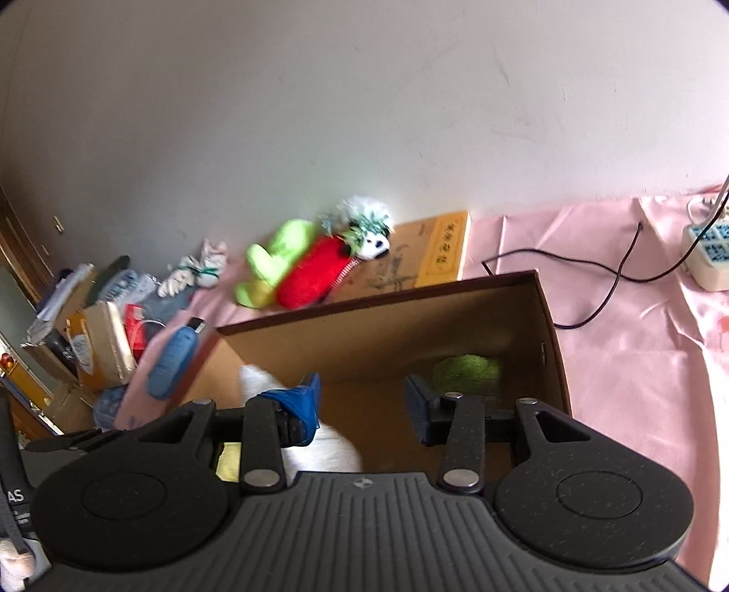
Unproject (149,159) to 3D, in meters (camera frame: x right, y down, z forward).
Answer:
(-0.521, -0.329, 0.653)

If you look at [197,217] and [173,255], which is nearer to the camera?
[197,217]

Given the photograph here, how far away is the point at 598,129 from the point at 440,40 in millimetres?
255

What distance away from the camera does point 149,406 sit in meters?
0.50

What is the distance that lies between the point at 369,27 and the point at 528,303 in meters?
0.42

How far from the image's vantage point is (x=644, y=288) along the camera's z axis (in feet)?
0.91

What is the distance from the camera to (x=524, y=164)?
440mm

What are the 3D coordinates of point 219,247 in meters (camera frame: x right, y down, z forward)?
(-0.348, -0.114, 0.759)

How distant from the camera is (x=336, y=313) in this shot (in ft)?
0.97

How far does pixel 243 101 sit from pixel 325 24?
209 mm

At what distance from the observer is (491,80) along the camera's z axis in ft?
1.23

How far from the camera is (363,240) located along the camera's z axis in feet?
1.69

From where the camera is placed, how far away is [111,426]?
535mm

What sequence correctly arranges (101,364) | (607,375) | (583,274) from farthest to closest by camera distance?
(101,364) → (583,274) → (607,375)

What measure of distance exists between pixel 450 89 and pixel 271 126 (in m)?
0.31

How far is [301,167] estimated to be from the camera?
56.8cm

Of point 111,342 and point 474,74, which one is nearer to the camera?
point 474,74
